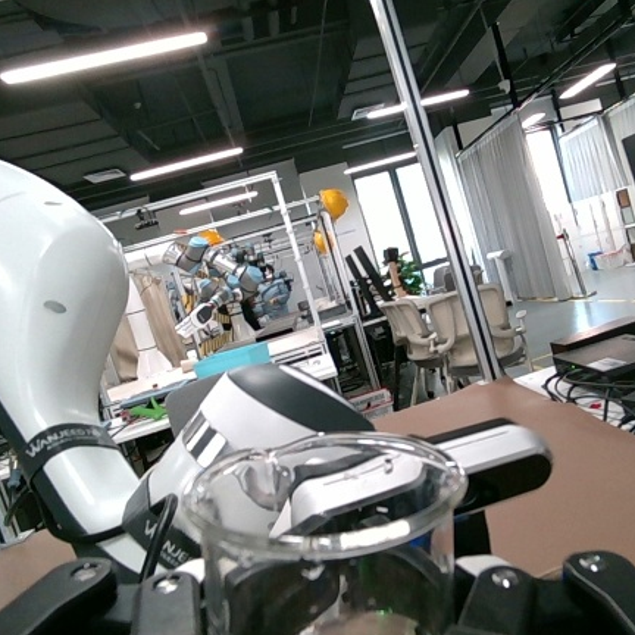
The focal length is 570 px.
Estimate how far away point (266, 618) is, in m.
0.097
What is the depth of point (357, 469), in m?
0.132
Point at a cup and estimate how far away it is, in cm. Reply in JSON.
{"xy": [280, 509], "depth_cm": 12.4}
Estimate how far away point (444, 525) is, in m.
0.108
